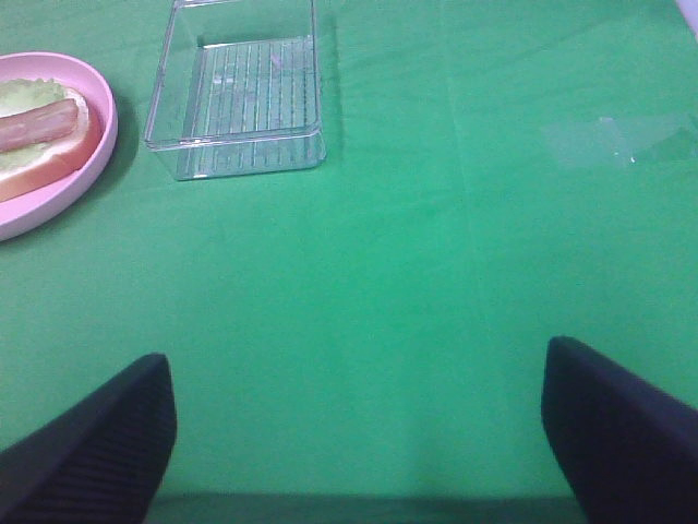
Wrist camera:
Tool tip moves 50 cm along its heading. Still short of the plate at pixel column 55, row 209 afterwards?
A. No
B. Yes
A
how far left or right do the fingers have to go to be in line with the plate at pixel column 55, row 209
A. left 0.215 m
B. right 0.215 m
A
